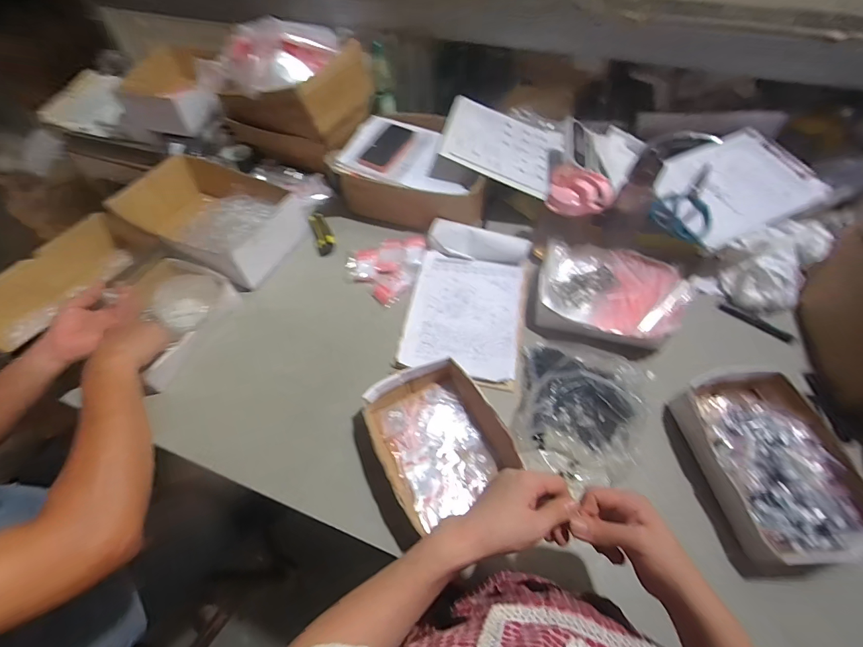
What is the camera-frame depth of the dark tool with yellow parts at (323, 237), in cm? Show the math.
Opposite edges: (315, 212), (327, 255)
Physical size parallel to the image plane ≈ 10.7 cm
Size in pixels = sqrt((327 - 315)^2 + (255 - 212)^2) = 45 px
Focal length ≈ 380 px
Distance = focal length * physical size / size in pixels = 380 * 10.7 / 45 = 90.4 cm
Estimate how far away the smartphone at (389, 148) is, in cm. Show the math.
Opposite edges: (404, 126), (368, 168)
Physical size parallel to the image plane ≈ 12.6 cm
Size in pixels = sqrt((404 - 368)^2 + (168 - 126)^2) = 55 px
Distance = focal length * physical size / size in pixels = 380 * 12.6 / 55 = 87.1 cm
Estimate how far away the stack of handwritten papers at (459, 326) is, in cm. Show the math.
Opposite edges: (406, 312), (519, 331)
Physical size parallel to the image plane ≈ 22.6 cm
Size in pixels = sqrt((519 - 406)^2 + (331 - 312)^2) = 115 px
Distance = focal length * physical size / size in pixels = 380 * 22.6 / 115 = 74.7 cm
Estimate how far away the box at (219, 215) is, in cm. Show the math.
Opposite edges: (146, 172), (288, 253)
Physical size parallel to the image plane ≈ 37.2 cm
Size in pixels = sqrt((288 - 146)^2 + (253 - 172)^2) = 163 px
Distance = focal length * physical size / size in pixels = 380 * 37.2 / 163 = 86.7 cm
